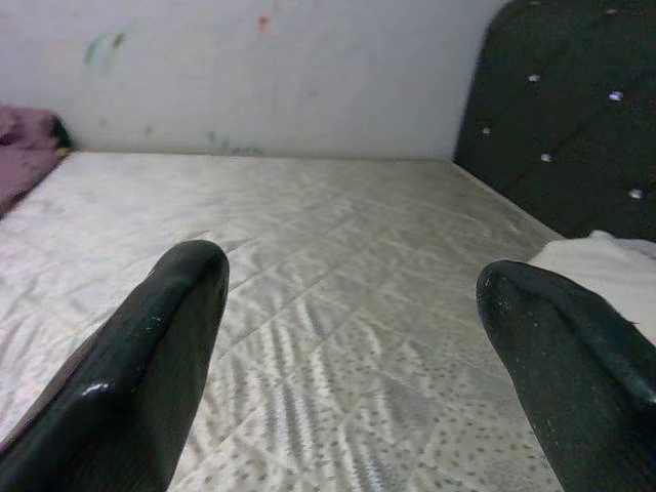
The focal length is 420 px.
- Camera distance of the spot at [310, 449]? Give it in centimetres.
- 48 centimetres
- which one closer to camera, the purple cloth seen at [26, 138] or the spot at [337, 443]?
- the spot at [337, 443]
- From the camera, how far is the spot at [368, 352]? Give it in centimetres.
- 63 centimetres
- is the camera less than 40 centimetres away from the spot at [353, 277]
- nope
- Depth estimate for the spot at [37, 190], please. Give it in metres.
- 0.97 metres
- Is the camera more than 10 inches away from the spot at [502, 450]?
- yep
